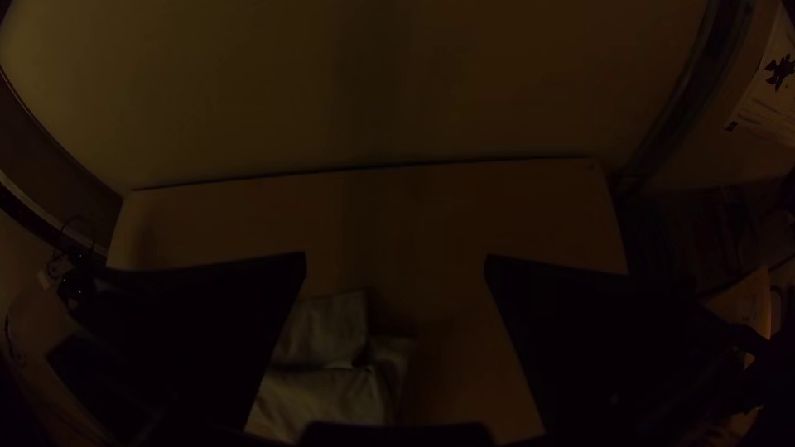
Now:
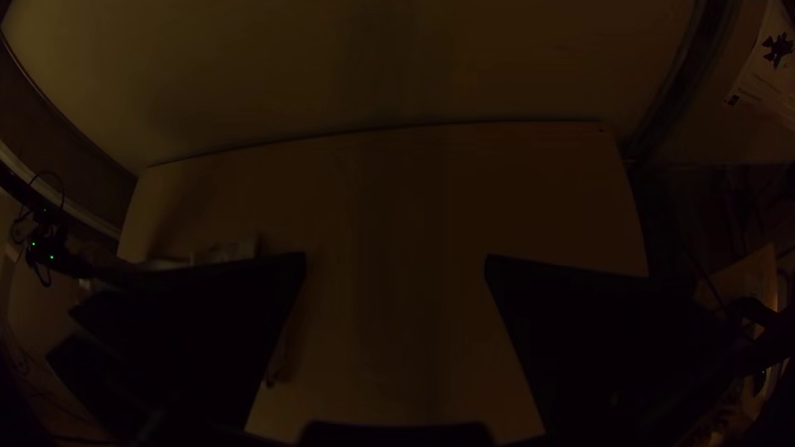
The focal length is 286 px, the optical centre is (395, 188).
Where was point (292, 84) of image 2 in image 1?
[264, 121]
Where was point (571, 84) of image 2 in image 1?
[561, 121]
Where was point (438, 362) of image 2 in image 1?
[411, 409]
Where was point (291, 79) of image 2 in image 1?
[263, 117]
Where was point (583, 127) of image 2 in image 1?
[572, 165]
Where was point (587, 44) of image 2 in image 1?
[580, 79]
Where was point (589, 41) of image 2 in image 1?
[581, 76]
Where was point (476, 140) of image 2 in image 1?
[456, 182]
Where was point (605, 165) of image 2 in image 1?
[594, 206]
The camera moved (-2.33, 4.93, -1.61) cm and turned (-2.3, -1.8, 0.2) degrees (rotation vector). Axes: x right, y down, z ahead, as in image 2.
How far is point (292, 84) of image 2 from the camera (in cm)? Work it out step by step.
Same point in image 1: (264, 121)
Lens distortion: too large to triangulate
Depth ≈ 40.6 cm
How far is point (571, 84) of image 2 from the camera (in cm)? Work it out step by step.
Same point in image 1: (561, 121)
Lens distortion: too large to triangulate
Depth ≈ 35.7 cm
